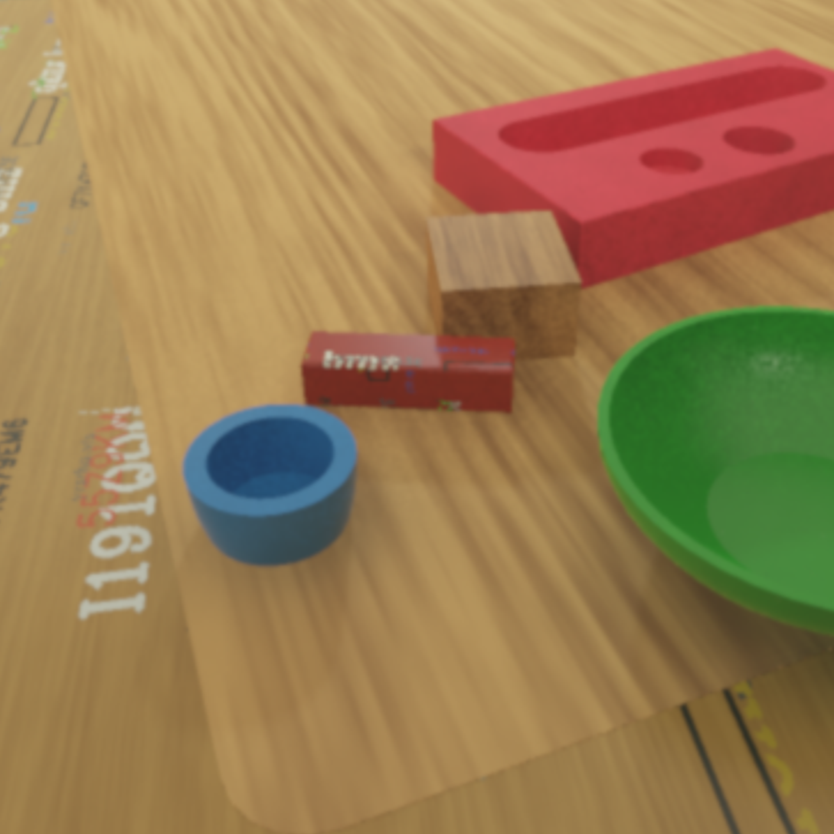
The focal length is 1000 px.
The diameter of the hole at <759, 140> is 26 mm.
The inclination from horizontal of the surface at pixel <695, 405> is 39°.
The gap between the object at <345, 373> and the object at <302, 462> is 22 mm.
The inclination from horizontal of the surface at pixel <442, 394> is 90°.
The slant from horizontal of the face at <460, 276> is 1°.
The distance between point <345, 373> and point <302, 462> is 30 mm.
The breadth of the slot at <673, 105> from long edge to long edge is 31 mm.
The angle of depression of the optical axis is 38°.
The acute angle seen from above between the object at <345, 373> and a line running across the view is 6°.
